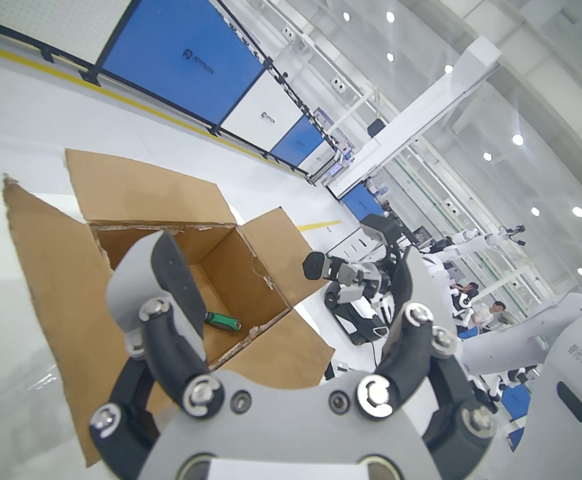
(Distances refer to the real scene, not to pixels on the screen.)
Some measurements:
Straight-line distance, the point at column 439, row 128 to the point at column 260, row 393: 7.65 m.
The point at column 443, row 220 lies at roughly 6.35 m from the camera.
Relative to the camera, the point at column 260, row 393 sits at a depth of 0.06 m.
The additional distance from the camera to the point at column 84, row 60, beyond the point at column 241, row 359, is 1.28 m.
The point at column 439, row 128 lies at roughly 5.94 m from the camera.
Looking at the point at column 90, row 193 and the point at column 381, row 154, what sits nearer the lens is the point at column 90, row 193.
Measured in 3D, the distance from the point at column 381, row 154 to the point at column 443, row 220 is 2.70 m.
